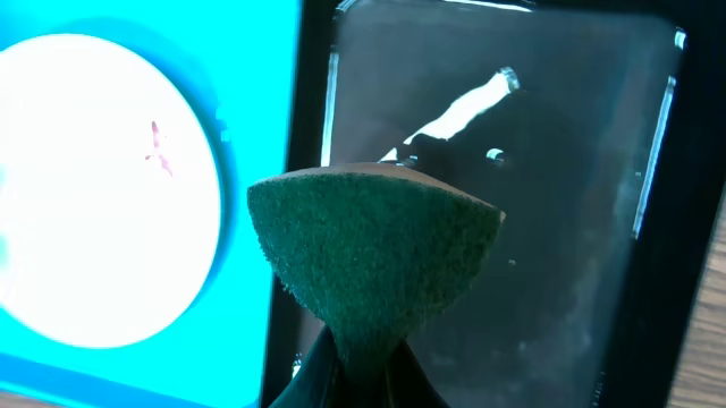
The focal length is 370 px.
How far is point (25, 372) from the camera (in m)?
0.263
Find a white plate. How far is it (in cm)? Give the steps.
Pixel: (109, 214)
Edges: (110, 43), (110, 346)
Size in pixels = 346 − 43 = 303 px
Real size ≈ 19.5 cm
Depth = focal length × real size / size in pixels = 370 × 19.5 / 303 = 23.8 cm
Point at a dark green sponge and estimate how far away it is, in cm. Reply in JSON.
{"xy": [377, 237], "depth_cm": 6.8}
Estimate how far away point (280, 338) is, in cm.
20.4
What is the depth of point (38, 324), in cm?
25.2
